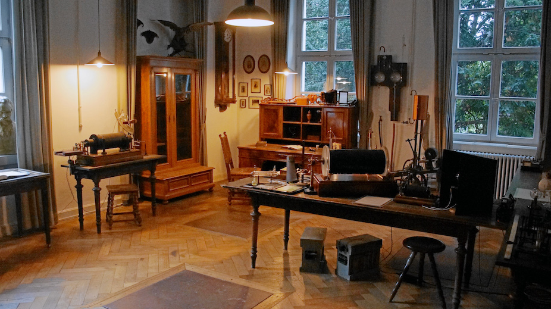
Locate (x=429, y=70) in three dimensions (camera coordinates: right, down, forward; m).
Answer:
(2.16, -1.18, 6.74)

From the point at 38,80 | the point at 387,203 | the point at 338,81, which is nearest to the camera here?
the point at 387,203

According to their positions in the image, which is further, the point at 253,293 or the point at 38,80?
the point at 38,80

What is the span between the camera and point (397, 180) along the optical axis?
14.0ft

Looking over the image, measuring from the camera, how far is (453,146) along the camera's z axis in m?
6.84

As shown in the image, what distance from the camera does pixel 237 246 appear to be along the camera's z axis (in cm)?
512

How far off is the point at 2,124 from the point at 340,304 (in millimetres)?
4101

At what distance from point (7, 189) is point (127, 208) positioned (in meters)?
2.02

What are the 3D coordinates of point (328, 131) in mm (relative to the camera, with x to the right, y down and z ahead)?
(784, -346, 7149)

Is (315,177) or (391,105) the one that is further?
(391,105)

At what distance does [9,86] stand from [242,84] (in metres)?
3.93

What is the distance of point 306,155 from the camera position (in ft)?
22.2

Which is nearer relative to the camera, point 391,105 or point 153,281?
point 153,281

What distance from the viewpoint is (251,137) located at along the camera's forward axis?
8.54 meters

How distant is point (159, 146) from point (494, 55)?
4.81 m

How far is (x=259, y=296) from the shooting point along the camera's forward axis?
3.92 meters

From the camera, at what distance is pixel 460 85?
6.87 metres

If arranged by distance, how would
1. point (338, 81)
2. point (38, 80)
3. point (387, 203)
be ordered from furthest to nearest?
point (338, 81), point (38, 80), point (387, 203)

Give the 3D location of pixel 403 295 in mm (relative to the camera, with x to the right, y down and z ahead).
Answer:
(1063, 1169, 3991)

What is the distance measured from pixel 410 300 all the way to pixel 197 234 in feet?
8.43

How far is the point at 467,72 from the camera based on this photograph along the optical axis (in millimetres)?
6784

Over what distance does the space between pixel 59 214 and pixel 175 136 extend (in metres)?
1.94

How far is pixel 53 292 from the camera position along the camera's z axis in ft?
13.0
